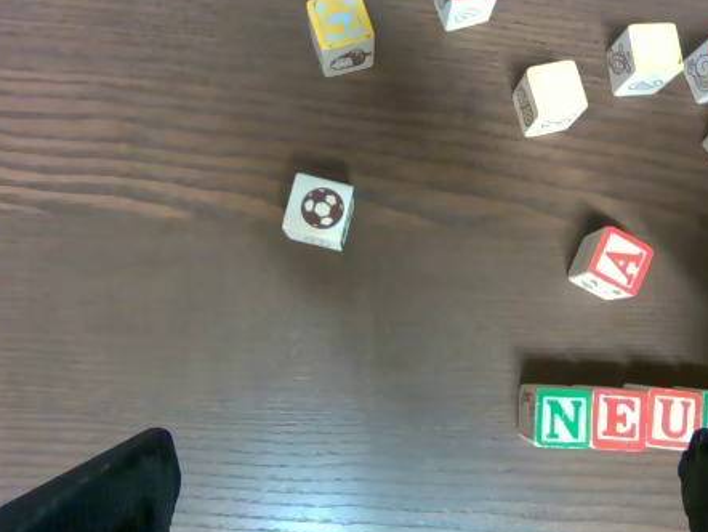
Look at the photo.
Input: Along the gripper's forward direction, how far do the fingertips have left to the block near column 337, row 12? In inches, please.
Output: 9.5 inches
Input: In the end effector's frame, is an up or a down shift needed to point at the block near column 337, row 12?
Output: up
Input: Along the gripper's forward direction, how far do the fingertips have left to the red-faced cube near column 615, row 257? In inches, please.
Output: 7.3 inches
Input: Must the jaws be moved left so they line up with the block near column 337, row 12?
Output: yes
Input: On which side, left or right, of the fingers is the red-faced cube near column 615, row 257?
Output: right
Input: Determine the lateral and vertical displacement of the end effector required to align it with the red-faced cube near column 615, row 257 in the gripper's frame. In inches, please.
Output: 4.0 inches to the right and 1.6 inches down
